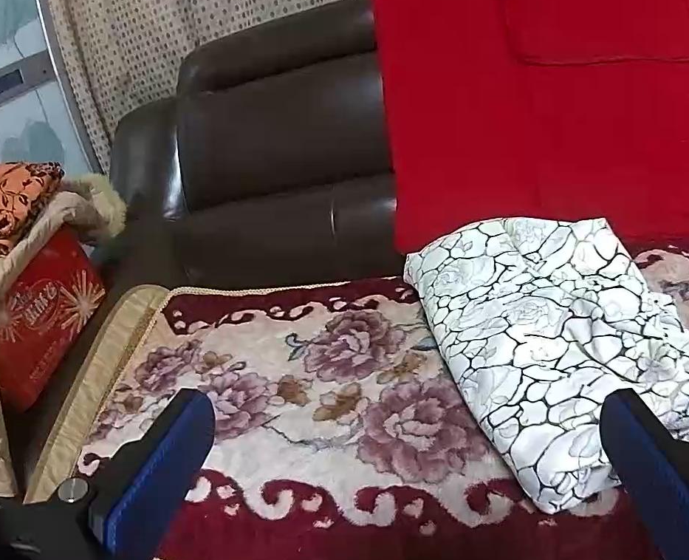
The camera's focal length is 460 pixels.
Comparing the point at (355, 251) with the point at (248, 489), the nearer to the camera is the point at (248, 489).
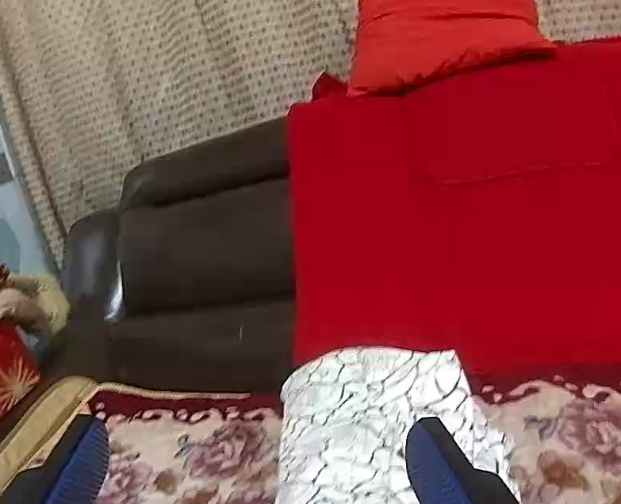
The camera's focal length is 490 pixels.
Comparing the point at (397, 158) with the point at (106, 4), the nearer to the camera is the point at (397, 158).
